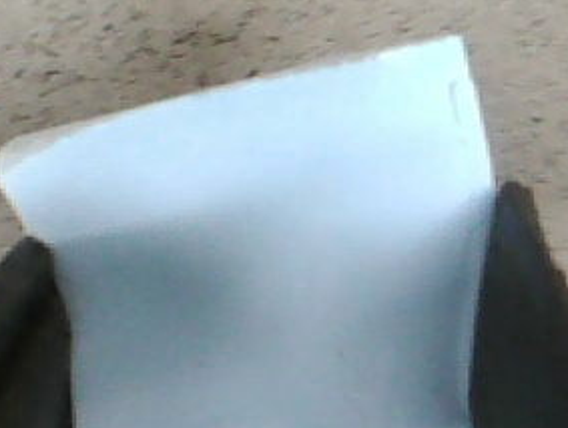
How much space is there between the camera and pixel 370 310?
0.123 metres

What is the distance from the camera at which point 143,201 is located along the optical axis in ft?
0.377

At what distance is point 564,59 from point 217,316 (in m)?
0.182

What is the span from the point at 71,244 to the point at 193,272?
0.015 m

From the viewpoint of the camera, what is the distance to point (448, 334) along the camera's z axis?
0.411ft

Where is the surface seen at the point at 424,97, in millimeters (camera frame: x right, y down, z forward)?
(17, -14, 119)

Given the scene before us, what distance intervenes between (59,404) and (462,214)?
0.052 m

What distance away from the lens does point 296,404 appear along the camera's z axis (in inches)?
4.86

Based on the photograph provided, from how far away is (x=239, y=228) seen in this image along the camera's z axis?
0.386 feet

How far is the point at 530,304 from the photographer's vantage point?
0.107 meters

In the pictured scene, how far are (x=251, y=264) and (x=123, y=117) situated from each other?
0.076ft

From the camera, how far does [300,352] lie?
122mm

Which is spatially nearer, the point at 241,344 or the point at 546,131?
the point at 241,344

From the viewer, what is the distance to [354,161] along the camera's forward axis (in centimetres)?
11.9

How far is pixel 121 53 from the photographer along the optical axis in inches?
9.77

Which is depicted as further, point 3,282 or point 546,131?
point 546,131

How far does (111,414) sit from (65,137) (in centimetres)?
3.3

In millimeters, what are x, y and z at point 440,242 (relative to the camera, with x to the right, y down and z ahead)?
(19, 3, 123)

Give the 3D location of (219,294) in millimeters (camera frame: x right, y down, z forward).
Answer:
(-8, 9, 119)

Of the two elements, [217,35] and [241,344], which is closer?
[241,344]

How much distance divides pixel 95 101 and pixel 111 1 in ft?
0.086
